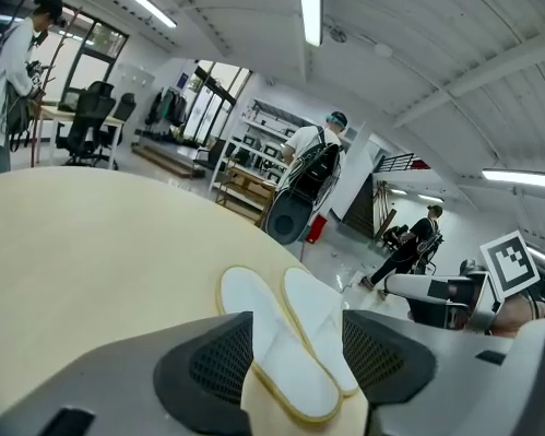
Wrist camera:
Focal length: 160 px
**Question:** I'm checking: the spot at pixel (173, 181) further than 210 centimetres from the camera?
**Answer:** Yes.

**Question:** From the camera's point of view, how much farther is the spot at pixel (394, 116) than the spot at pixel (181, 240)? (in cm)
**Answer:** Just about 205 centimetres.

**Question:** What depth does the camera see the spot at pixel (403, 291) at? (in cm)
**Answer:** 16 centimetres.

**Question:** What is the distance between the camera and the spot at pixel (439, 259)? (in cm)
**Answer:** It's about 299 centimetres away.

**Question:** Depth reading at the spot at pixel (441, 160)? (in cm)
**Answer:** 237 centimetres.

**Question:** What is the distance between the camera and the spot at pixel (355, 104)? (in cm)
**Answer:** Roughly 264 centimetres from the viewpoint.

